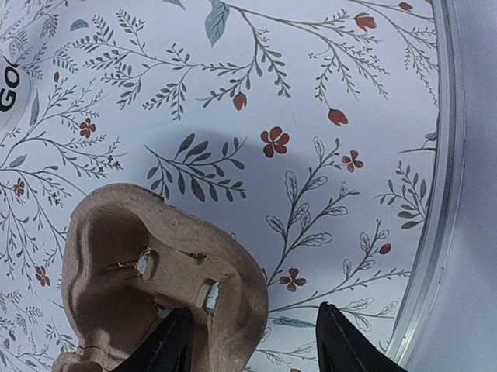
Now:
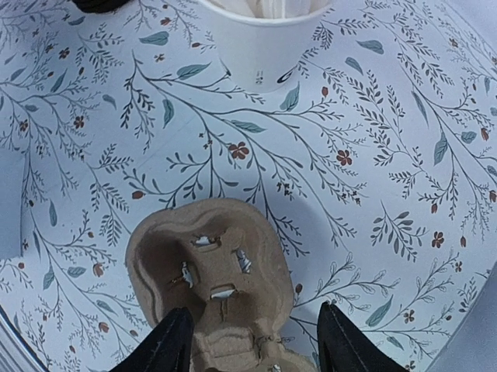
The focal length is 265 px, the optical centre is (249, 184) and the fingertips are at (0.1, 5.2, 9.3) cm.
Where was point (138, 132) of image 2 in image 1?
out of view
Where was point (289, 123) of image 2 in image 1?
[38, 134]
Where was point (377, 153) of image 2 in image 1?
[119, 93]
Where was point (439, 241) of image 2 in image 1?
[278, 143]
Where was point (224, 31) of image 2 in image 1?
out of view
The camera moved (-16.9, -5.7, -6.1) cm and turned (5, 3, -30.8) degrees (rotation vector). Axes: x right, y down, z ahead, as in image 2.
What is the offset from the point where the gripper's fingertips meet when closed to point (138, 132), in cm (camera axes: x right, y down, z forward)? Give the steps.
Match in image 1: out of view, so can't triangulate
Depth ≈ 21.9 cm
Right of the camera ≈ -9.9 cm
Down from the camera ≈ -4.6 cm
Offset = (right, down, depth) − fingertips = (-9.9, -4.6, 21.9) − (0.1, 5.2, 9.3) = (-10.0, -9.8, 12.6) cm
If I closed now, would that point be between the fingertips? no
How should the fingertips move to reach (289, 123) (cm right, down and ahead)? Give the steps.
Match in image 1: (38, 134)
Lens distortion: too large to triangulate
Depth ≈ 22.0 cm
Right of the camera = (x − centre x) × depth ÷ focal length = (289 − 249) × 22.0 ÷ 265 = 3.3 cm
Down from the camera = (y − centre y) × depth ÷ focal length = (123 − 184) × 22.0 ÷ 265 = -5.1 cm
Offset = (right, down, depth) − fingertips = (3.3, -5.1, 22.0) − (0.1, 5.2, 9.3) = (3.2, -10.3, 12.7) cm
If I closed now, would that point be between the fingertips? no
